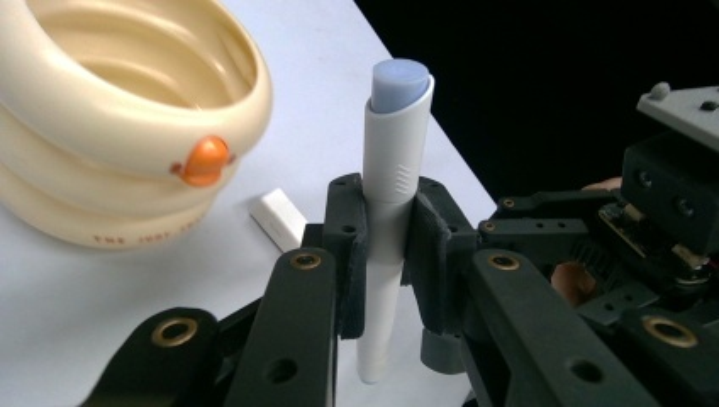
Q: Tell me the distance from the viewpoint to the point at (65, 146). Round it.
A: 12 centimetres
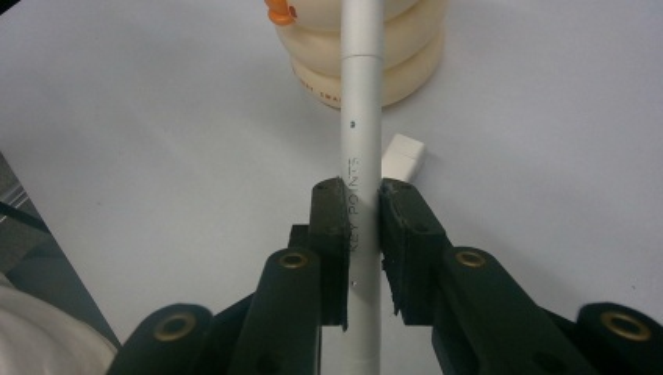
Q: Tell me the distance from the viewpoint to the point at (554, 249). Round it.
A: 17 centimetres
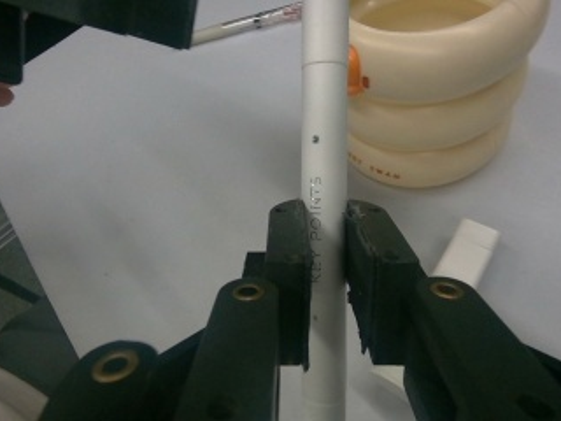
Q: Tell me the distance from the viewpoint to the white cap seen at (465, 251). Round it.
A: 18 centimetres
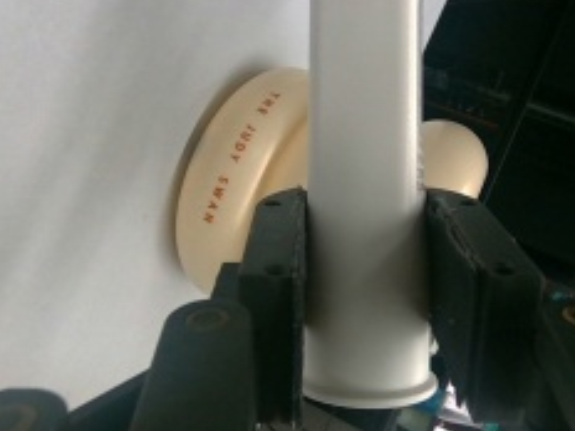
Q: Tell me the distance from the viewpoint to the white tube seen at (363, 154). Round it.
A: 8 centimetres
